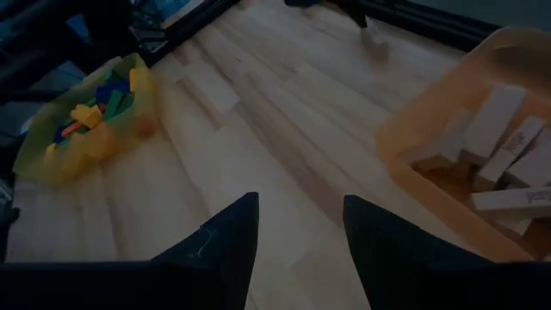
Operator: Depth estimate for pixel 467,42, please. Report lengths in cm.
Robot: 34.8
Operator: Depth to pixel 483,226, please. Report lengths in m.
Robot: 0.196
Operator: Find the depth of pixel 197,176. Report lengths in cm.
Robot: 40.3
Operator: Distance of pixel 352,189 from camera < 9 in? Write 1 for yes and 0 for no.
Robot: 0
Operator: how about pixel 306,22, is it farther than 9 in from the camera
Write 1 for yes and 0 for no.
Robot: 1
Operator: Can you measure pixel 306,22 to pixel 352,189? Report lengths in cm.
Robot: 35.5
